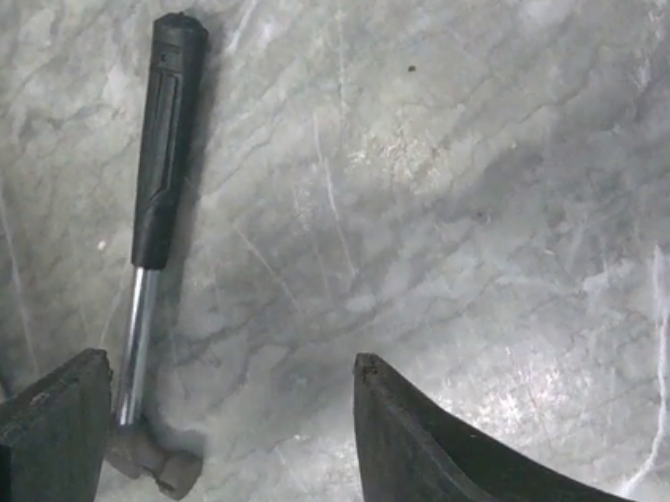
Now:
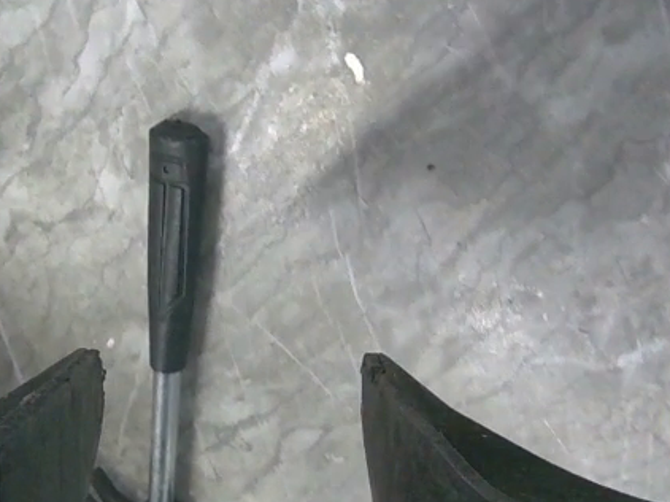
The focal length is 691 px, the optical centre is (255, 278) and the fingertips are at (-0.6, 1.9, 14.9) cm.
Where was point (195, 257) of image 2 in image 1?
[184, 155]
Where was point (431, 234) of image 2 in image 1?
[407, 139]
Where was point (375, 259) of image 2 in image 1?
[352, 165]
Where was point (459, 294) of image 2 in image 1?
[430, 205]
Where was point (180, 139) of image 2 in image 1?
[179, 25]
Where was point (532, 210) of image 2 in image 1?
[506, 116]
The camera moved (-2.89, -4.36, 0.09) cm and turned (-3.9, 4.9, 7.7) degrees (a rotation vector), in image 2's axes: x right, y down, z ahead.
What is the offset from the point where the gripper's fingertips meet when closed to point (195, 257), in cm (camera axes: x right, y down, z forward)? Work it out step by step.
Same point in image 1: (184, 155)
Lens distortion: small
Corrected for the turn = (184, 155) rotated by (3.9, -4.9, -7.7) degrees = (103, 119)
Disparity in y = 119 - 257 = -138 px
Pixels from centre = 119 - 278 = -159 px
Depth = (focal length * move down - pixels from centre * move ahead) / disparity = (691 * (-4.36) - (-159) * 0.09) / (-138) = (-3012.76 - (-14.31)) / (-138) = -2998.45 / (-138) = 21.7 cm
Right of the camera = (x - centre x) * depth / focal length = (195 - 255) * 21.7 / 691 = -1.9 cm
Down from the camera = (y - centre y) * depth / focal length = (257 - 278) * 21.7 / 691 = -0.7 cm
Offset = (right, down, depth) - fingertips = (-1.9, -0.7, 21.7) - (-0.6, 1.9, 14.9) = (-1.3, -2.6, 6.8) cm
Would closing now pinch that exact spot? no
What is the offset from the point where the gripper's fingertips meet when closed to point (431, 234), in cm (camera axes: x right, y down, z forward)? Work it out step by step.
Same point in image 1: (407, 139)
Lens distortion: small
Corrected for the turn = (407, 139) rotated by (3.9, -4.9, -7.7) degrees = (325, 76)
Disparity in y = 76 - 234 = -158 px
Pixels from centre = 76 - 278 = -202 px
Depth = (focal length * move down - pixels from centre * move ahead) / disparity = (691 * (-4.36) - (-202) * 0.09) / (-158) = (-3012.76 - (-18.18)) / (-158) = -2994.58 / (-158) = 19.0 cm
Right of the camera = (x - centre x) * depth / focal length = (431 - 255) * 19.0 / 691 = 4.8 cm
Down from the camera = (y - centre y) * depth / focal length = (234 - 278) * 19.0 / 691 = -1.2 cm
Offset = (right, down, depth) - fingertips = (4.8, -1.2, 19.0) - (-0.6, 1.9, 14.9) = (5.4, -3.1, 4.1) cm
Would closing now pinch that exact spot? no
